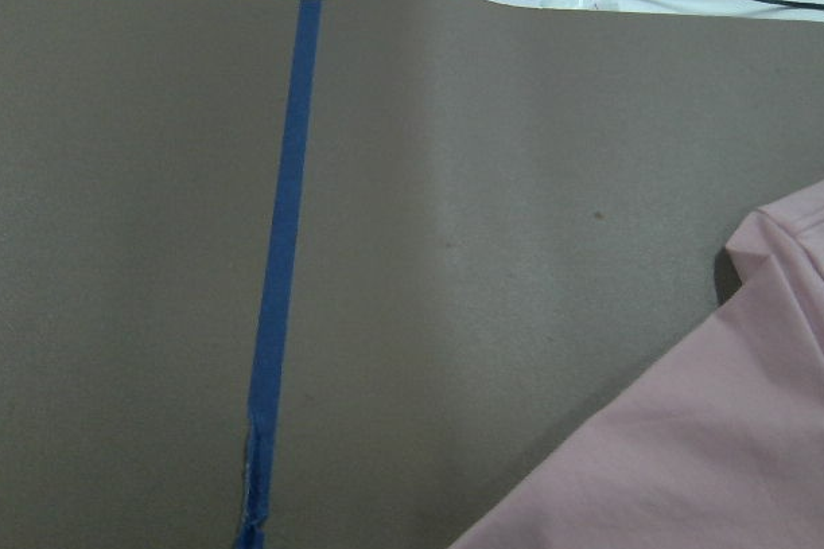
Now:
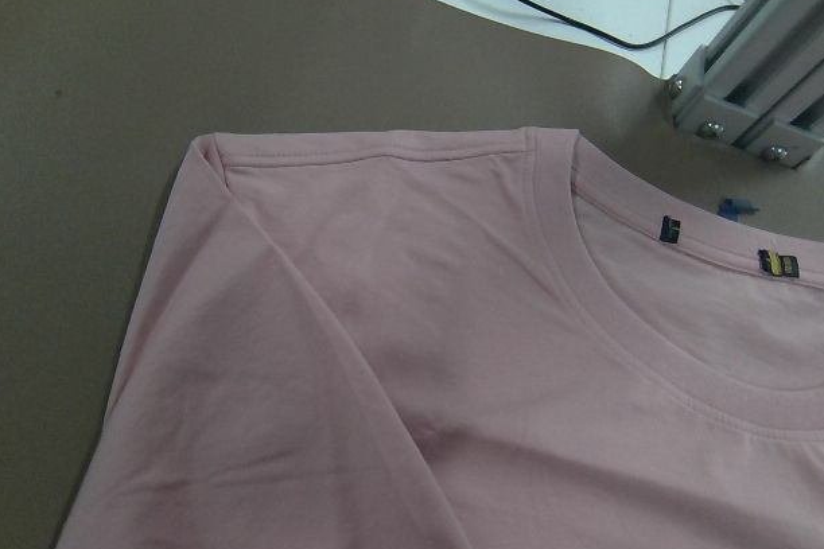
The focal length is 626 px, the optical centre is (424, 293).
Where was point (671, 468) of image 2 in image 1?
out of view
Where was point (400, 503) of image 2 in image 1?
out of view
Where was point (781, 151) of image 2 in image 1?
out of view
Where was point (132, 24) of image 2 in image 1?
[611, 129]
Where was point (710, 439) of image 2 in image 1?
out of view
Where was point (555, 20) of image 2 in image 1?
[783, 7]
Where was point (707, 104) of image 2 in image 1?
out of view
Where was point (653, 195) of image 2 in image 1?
out of view
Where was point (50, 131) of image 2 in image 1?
[623, 252]
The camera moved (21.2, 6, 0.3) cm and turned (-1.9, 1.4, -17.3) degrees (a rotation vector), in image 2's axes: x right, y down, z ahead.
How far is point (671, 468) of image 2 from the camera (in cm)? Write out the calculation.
Match in image 1: out of view, so can't triangulate
Depth ~ 22.9 cm
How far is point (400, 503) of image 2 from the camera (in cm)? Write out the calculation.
Match in image 1: out of view, so can't triangulate
Depth ~ 19.9 cm
